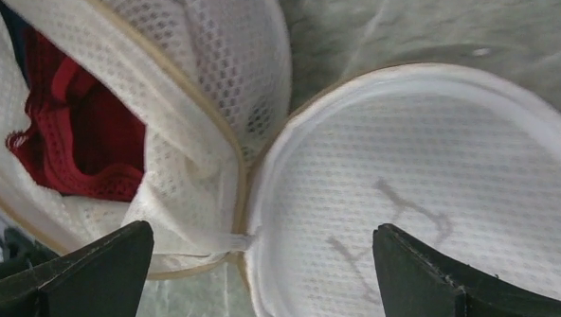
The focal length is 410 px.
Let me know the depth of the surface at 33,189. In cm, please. 21.6
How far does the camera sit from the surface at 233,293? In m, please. 0.274
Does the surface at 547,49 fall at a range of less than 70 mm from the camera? No
